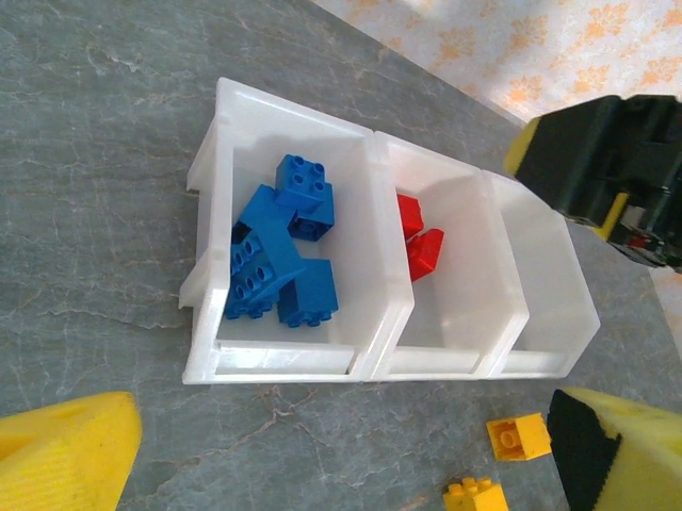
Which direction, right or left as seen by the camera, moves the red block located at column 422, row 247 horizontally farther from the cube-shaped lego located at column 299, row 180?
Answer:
right
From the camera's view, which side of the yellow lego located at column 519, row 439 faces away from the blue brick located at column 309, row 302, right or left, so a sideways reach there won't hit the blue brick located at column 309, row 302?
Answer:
right
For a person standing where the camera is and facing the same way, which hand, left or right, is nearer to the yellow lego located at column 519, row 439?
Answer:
right
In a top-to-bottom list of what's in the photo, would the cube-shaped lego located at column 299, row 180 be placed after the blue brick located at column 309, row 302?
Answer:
no
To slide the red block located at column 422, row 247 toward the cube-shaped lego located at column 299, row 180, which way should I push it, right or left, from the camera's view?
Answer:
left
